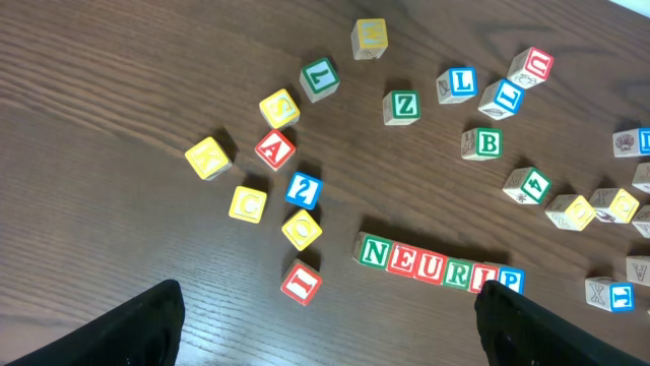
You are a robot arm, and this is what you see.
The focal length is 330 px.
Q: How far to the side of the end effector does the blue-lettered cube @ (500, 105) lie?
A: Right 187 mm
Q: What forward advance puts the fingertips level with the yellow cube @ (301, 229)?
A: 197 mm
Q: How much more must the gripper move forward for its fingers to be level with the blue-lettered cube @ (500, 105)?
A: 285 mm
Q: Which way, and how far, should the hand shift sideways to be centered on the yellow cube @ (301, 229)?
A: Left 25 mm
